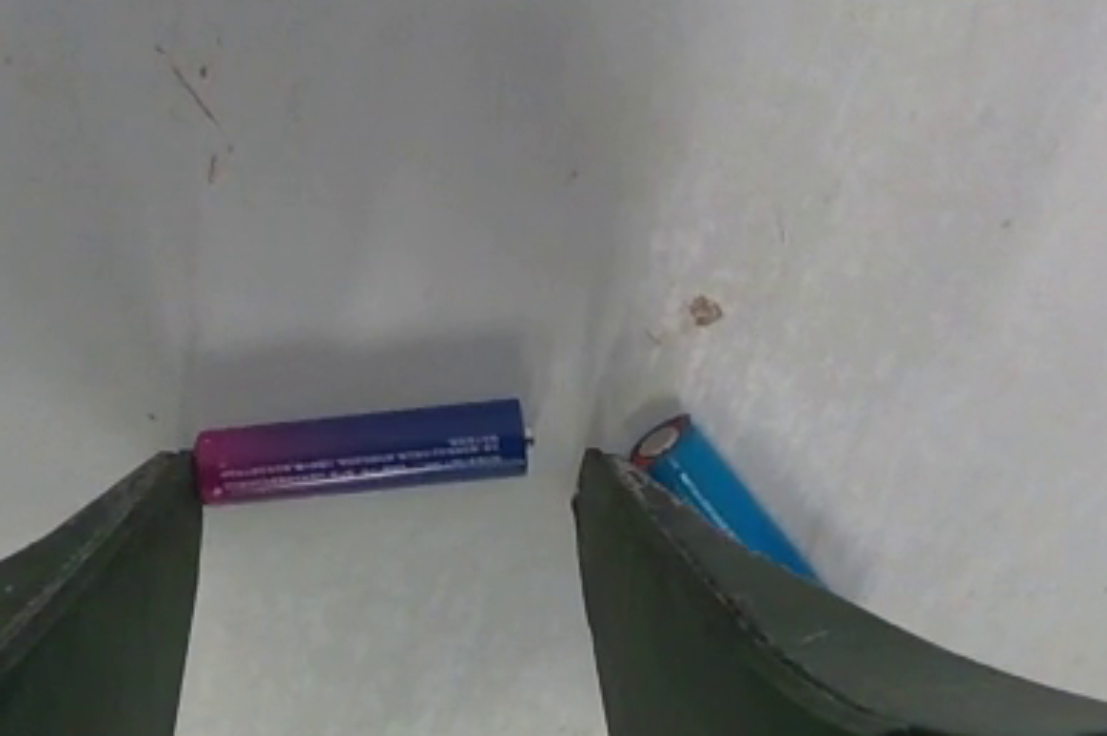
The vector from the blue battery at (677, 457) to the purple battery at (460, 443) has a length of 3 centimeters.
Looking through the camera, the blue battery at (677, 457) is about 14 centimeters away.
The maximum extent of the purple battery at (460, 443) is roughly 4 centimeters.
